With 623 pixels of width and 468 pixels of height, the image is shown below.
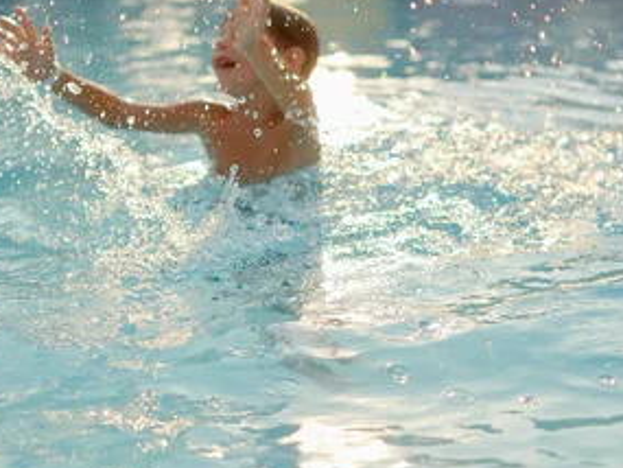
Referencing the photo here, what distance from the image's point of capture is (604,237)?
4231 millimetres

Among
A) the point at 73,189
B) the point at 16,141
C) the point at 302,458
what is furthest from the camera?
the point at 16,141

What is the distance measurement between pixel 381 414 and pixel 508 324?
2.19ft

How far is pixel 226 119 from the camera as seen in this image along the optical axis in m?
4.25

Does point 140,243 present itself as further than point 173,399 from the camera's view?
Yes

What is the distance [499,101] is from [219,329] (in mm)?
3672

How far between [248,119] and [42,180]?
59.9 inches

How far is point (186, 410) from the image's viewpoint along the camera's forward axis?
9.81 feet

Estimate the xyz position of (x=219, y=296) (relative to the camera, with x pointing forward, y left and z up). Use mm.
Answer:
(3659, 256, -173)

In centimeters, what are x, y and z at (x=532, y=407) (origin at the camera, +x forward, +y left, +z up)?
(296, -49, -39)

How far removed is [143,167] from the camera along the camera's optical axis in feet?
18.2

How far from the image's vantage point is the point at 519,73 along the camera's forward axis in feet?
25.4

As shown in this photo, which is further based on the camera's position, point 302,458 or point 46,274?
point 46,274

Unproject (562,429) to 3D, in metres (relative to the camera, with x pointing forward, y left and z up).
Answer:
(2.84, -0.53, -0.42)

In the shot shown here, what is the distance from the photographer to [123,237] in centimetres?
429

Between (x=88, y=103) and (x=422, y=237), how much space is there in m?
1.17

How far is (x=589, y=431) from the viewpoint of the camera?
2820mm

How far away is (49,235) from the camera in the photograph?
175 inches

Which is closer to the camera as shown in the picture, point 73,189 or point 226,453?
point 226,453

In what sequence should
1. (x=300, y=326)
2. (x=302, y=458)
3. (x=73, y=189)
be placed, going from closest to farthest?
(x=302, y=458), (x=300, y=326), (x=73, y=189)

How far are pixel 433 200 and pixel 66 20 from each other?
23.2 feet

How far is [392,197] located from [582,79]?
3.04 m

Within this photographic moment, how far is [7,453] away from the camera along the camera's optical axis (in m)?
2.76
